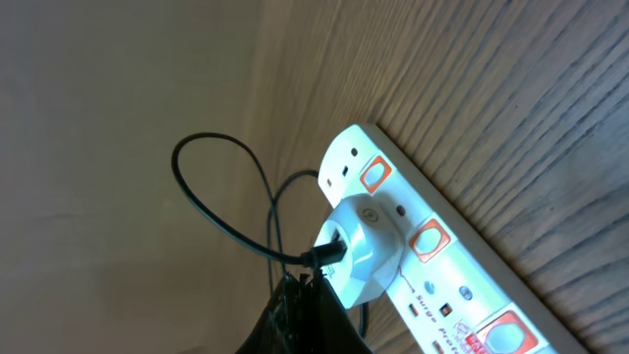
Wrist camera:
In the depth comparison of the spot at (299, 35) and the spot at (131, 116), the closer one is the spot at (299, 35).
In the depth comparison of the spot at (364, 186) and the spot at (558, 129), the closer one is the spot at (558, 129).
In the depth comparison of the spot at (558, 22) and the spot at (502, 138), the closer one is the spot at (558, 22).
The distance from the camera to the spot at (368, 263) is 0.17 metres.
